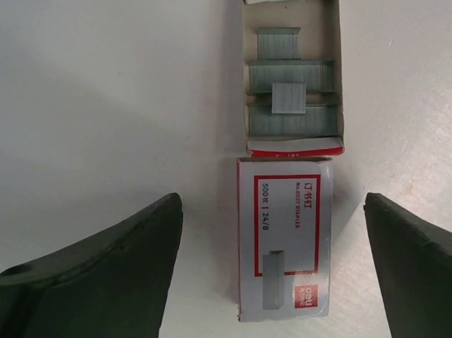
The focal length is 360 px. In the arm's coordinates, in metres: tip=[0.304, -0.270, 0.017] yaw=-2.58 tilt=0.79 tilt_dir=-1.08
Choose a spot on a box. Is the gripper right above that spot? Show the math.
Box: pixel (286, 187)
Where the gripper would land: (273, 202)
Gap right in the image ≈ 0.005 m
Gap up in the image ≈ 0.008 m
Image right, in the arm's axes = (cos(yaw), sin(yaw)) = (cos(-2.58), sin(-2.58)) = (-0.846, -0.533)
Image up, in the arm's axes = (-sin(yaw), cos(yaw)) = (0.533, -0.846)
Move = gap right × image right + gap up × image up = 0.005 × (-0.846, -0.533) + 0.008 × (0.533, -0.846) = (0.000, -0.009) m
Goal = tip + move = (0.304, -0.270) + (0.000, -0.009) = (0.304, -0.279) m
Distance to move = √(0.000² + (-0.009)²) = 0.009 m
Lined up (within 0.02 m)? 0.009 < 0.02, so yes
